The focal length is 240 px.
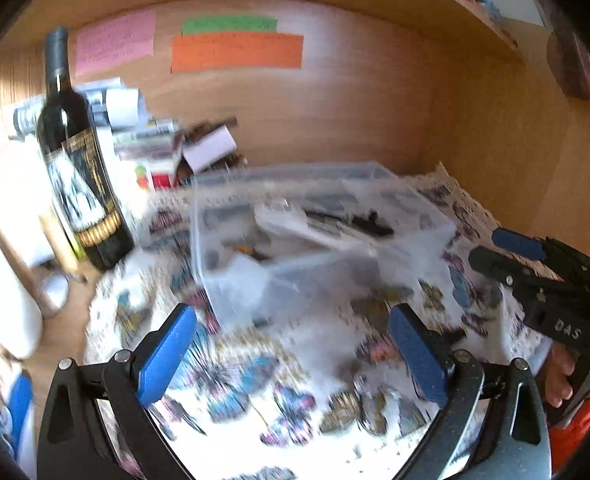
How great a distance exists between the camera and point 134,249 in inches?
9.53

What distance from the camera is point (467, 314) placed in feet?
0.695

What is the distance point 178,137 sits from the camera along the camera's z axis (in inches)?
10.05

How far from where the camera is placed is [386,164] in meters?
0.489

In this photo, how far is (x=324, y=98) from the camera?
36.2cm

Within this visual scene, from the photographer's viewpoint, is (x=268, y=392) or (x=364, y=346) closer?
(x=268, y=392)

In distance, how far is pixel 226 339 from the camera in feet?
0.593

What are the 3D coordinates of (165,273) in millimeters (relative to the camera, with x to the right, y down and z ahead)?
(-137, 36, 223)

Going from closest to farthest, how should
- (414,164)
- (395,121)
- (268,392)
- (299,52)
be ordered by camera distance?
1. (268,392)
2. (299,52)
3. (395,121)
4. (414,164)

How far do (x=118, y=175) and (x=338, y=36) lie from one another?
0.395m

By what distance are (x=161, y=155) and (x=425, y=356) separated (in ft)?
1.019

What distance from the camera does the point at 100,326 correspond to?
0.538 feet

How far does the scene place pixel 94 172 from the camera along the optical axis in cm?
16.7

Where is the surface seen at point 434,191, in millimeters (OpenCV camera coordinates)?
(290, -100, 425)

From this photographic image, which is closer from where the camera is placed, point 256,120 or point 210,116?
point 210,116

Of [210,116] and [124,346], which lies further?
[210,116]

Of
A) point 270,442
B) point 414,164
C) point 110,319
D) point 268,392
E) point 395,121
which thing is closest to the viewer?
point 270,442

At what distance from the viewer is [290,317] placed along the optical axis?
203mm

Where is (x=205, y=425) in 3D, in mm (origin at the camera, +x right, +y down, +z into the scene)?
(-64, 133, 122)

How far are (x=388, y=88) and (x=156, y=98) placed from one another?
1.375 ft

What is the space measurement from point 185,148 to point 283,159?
0.187 metres

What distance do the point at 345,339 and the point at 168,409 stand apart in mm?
157

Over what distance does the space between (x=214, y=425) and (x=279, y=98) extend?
0.427 meters
